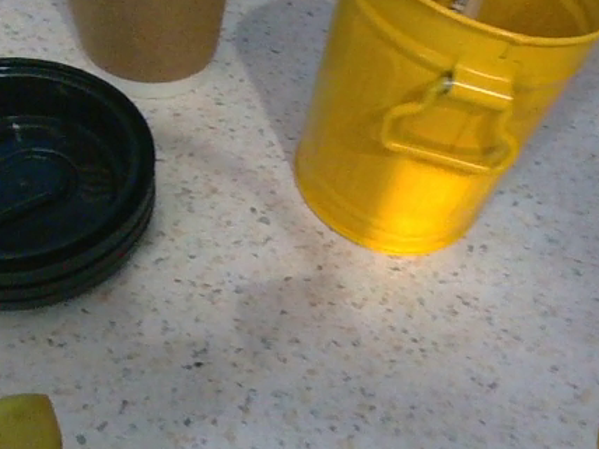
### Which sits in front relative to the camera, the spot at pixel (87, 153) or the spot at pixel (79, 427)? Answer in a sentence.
The spot at pixel (79, 427) is nearer.

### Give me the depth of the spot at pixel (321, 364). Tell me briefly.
Approximately 8.0 inches.

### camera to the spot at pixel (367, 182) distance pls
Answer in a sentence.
I'd estimate 8.2 inches.

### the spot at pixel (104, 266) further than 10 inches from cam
nope

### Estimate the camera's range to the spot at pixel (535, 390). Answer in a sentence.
That's 8.3 inches.

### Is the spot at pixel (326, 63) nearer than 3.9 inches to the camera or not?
nope

